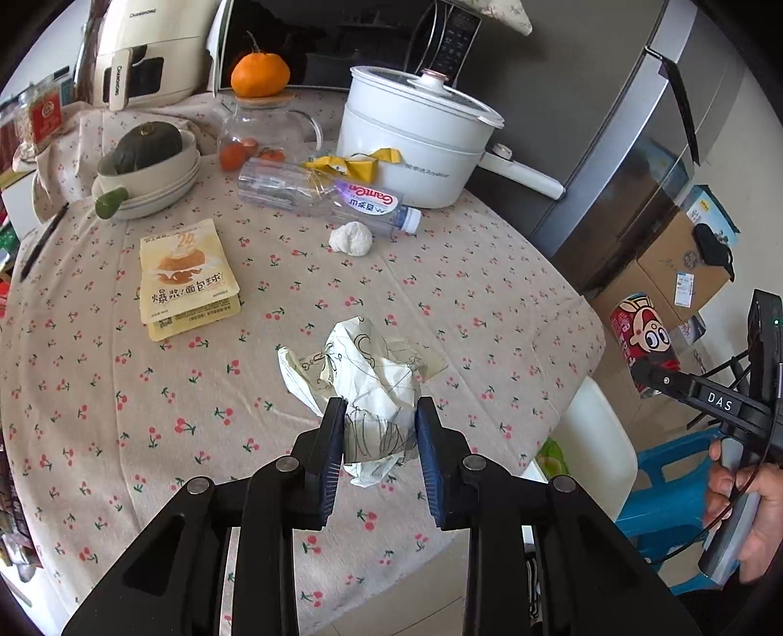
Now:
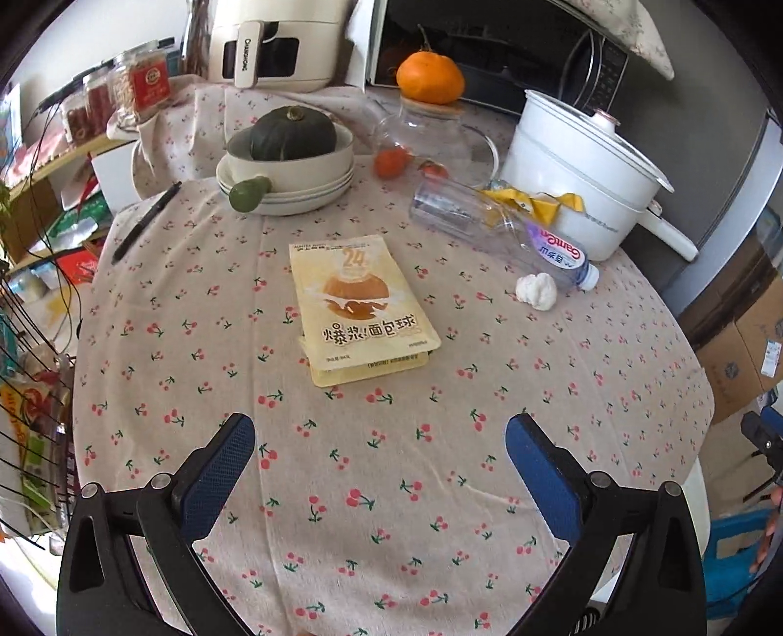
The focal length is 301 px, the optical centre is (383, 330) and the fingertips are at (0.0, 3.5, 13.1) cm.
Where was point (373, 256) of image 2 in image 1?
[200, 235]
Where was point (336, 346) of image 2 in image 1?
[159, 305]
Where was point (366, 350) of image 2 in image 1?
[181, 304]
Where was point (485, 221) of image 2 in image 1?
[305, 189]
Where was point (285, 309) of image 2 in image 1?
[136, 289]
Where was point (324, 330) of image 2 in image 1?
[152, 296]
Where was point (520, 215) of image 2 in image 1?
[332, 176]
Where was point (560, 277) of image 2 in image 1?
[376, 224]
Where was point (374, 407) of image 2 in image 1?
[194, 351]
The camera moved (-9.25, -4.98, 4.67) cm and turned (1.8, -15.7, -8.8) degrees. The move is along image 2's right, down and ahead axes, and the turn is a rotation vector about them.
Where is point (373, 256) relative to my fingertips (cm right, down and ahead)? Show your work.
Match in image 1: (200, 235)
Lens distortion: too large to triangulate
Estimated depth ≈ 27.5 cm
Right of the camera ≈ -1.0 cm
Down from the camera ≈ -6.9 cm
Offset = (right, down, depth) - fingertips = (-1.0, -6.9, 27.5) - (0.0, 3.5, 13.1) = (-1.0, -10.4, 14.4) cm
Would the fingertips close on that exact spot? no
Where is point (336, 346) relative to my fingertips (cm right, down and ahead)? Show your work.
Match in image 1: (159, 305)
Lens distortion: too large to triangulate
Estimated depth ≈ 20.4 cm
Right of the camera = (x - centre x) · depth / focal length = (336 - 383) · 20.4 / 301 = -3.2 cm
Down from the camera = (y - centre y) · depth / focal length = (346 - 330) · 20.4 / 301 = 1.1 cm
Offset = (right, down, depth) - fingertips = (-3.2, 1.1, 20.4) - (0.0, 3.5, 13.1) = (-3.2, -2.4, 7.3) cm
Would the fingertips close on that exact spot? no
